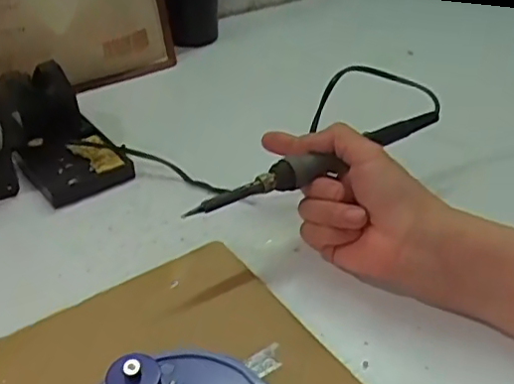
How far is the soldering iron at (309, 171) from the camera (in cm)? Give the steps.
Edge pixels: (182, 216), (438, 114)
Physical span across the line of sight ≈ 18.8 cm
Span in pixels = √((438 - 182)² + (216 - 114)²) = 276 px
Focal length ≈ 600 px
Depth = focal length · physical span / span in pixels = 600 · 18.8 / 276 = 40.9 cm
